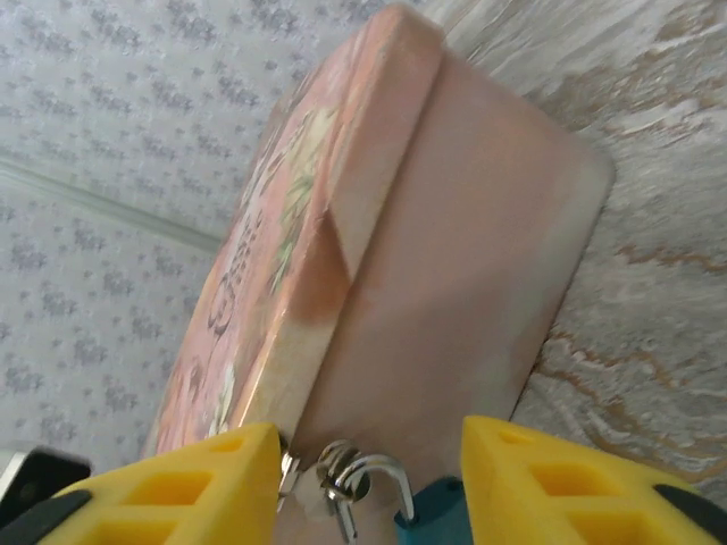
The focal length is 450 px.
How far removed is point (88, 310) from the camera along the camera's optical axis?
27.48 inches

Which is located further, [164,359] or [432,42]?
[164,359]

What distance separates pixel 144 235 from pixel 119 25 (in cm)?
40.4

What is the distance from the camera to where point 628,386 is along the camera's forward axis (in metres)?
0.114

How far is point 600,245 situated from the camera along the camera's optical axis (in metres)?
0.136

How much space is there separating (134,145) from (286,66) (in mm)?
294

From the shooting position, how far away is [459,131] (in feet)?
0.373

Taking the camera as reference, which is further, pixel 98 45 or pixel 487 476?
pixel 98 45

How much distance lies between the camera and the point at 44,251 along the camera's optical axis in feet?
2.274

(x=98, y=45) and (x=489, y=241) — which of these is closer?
(x=489, y=241)

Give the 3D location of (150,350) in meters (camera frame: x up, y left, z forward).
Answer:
(-0.127, 0.353, 0.726)

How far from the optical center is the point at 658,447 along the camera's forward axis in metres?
0.103

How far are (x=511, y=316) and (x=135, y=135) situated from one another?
2.041ft

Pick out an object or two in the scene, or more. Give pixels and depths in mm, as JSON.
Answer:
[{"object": "padlock", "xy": [441, 525], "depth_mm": 117}]

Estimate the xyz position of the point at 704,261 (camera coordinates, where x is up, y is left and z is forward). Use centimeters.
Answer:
(0.3, -8.4, 10.8)

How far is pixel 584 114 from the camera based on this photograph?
0.160 metres

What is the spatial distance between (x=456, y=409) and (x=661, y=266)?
6.8 cm

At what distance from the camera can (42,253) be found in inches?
27.18
